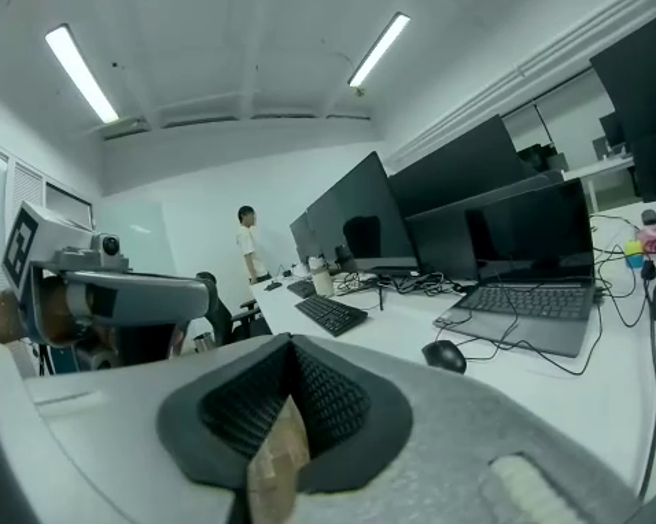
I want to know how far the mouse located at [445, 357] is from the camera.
0.34 m.
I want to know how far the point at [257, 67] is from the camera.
1.97 m.
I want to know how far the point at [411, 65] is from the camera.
2.42 m.
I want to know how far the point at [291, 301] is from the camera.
1.13 m.
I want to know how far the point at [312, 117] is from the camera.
3.35 m.
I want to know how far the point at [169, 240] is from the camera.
2.26 m.
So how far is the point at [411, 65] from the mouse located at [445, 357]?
4.03 m.
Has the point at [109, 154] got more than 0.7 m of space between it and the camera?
Yes.
